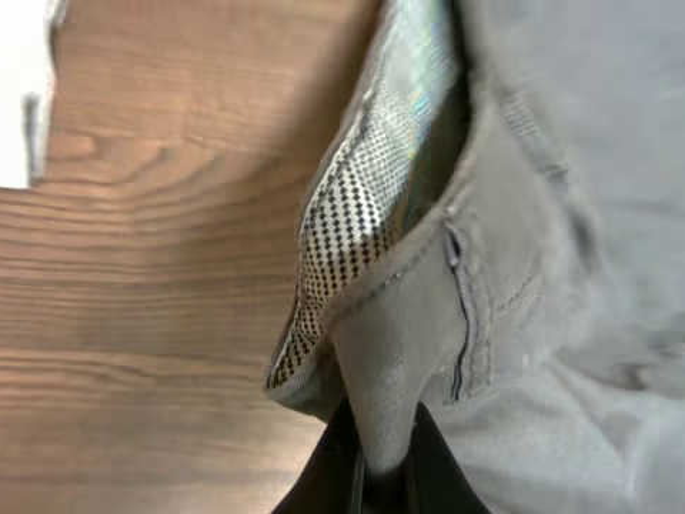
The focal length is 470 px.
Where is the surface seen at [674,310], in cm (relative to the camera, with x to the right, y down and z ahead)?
(24.0, 3.9, 31.2)

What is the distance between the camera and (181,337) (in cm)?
28.4

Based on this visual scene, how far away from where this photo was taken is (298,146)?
286 mm

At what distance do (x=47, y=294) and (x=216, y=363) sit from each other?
0.100 metres

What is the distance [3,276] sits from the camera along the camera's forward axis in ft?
0.898

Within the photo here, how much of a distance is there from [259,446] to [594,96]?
1.060 ft

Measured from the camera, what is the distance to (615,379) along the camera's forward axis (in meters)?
0.304

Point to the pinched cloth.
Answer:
[386,427]

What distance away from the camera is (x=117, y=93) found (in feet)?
0.900

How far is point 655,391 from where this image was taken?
0.306 m

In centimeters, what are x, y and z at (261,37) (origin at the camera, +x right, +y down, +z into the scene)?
(-4.7, -13.0, 28.0)

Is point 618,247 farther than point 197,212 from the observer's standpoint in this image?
Yes

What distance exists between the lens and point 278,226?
11.29 inches

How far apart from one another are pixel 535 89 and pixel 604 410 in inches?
8.82

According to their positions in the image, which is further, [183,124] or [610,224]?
[610,224]

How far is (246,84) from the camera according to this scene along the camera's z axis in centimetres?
28.1

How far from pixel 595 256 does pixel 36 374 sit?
0.356 metres
